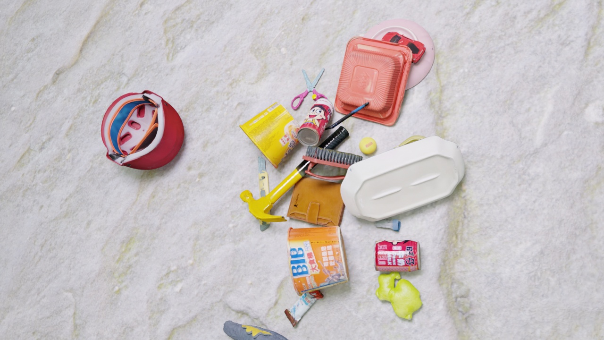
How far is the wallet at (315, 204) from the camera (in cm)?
102.4
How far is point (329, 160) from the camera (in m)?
0.953
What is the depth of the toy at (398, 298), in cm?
92.2
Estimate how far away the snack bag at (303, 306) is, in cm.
98.4
